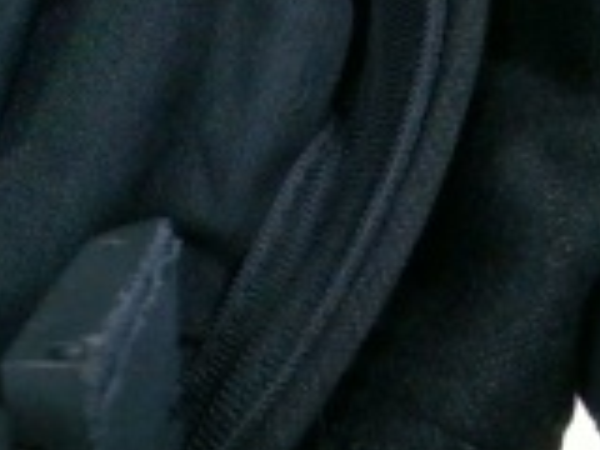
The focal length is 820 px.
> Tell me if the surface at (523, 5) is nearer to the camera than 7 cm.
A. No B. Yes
A
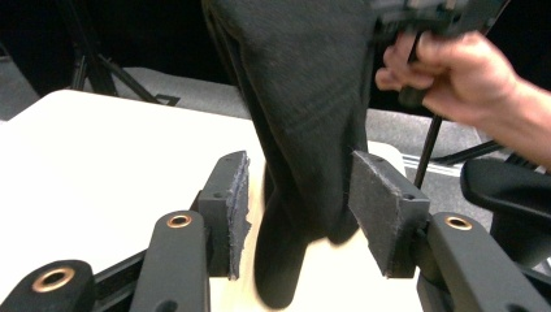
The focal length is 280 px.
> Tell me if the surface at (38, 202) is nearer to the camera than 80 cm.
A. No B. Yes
B
